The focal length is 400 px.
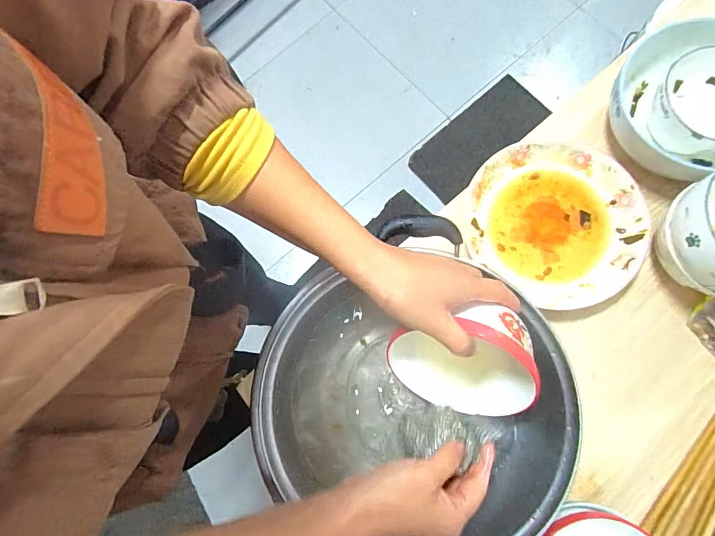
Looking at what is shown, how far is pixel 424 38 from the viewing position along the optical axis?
1.384 metres

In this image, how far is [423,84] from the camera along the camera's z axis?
1.343m

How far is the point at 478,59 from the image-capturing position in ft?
4.483

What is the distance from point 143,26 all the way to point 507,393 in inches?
14.80

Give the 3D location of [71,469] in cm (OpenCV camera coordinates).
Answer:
(-10.8, 7.6, 15.2)

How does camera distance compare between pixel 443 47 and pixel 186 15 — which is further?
pixel 443 47

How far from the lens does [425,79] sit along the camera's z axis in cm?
134.3

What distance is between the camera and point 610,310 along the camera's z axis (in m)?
0.471

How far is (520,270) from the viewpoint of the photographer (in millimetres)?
475

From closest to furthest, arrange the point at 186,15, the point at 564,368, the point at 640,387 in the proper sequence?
the point at 186,15 → the point at 564,368 → the point at 640,387

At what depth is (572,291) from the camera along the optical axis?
18.04 inches

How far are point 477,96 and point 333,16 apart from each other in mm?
578

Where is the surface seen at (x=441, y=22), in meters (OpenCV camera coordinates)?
(0.294, -0.858, 1.403)

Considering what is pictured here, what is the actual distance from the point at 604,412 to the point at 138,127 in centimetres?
51.1

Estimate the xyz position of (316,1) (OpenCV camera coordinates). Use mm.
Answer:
(-146, -940, 1418)

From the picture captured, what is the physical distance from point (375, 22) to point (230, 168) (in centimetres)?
139.9

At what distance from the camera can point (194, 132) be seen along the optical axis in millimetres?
239

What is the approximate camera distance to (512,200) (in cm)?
49.7

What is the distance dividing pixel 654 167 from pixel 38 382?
1.892ft

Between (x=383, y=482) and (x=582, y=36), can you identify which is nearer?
(x=383, y=482)

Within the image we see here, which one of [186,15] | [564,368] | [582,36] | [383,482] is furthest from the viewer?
[582,36]

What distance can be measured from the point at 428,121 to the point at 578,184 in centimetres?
90.3

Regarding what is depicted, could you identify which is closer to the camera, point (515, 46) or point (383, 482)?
point (383, 482)
